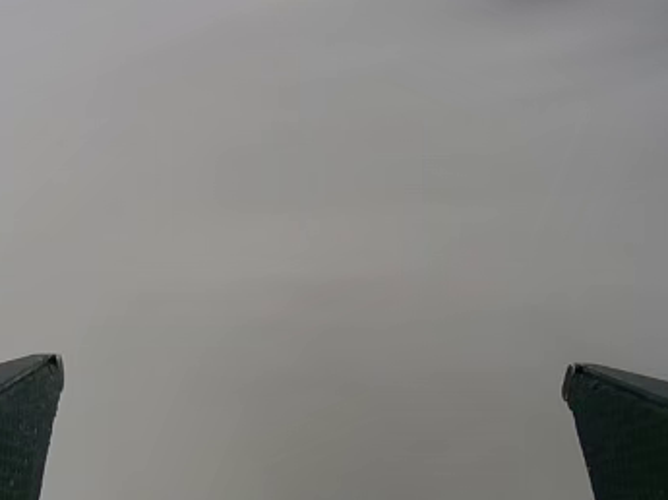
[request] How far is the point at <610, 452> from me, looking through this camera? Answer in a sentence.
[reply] The estimated depth of the point at <610, 452> from the camera is 9.1 cm.
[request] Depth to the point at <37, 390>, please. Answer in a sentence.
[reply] The point at <37, 390> lies at roughly 8.8 cm from the camera.
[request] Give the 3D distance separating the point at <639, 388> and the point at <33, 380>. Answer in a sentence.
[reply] The real-world distance between the point at <639, 388> and the point at <33, 380> is approximately 6.9 cm.
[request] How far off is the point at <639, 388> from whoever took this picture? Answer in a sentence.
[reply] The camera is separated from the point at <639, 388> by 8.8 cm.
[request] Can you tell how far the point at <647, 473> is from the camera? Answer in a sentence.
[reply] The point at <647, 473> sits 8.2 cm from the camera.
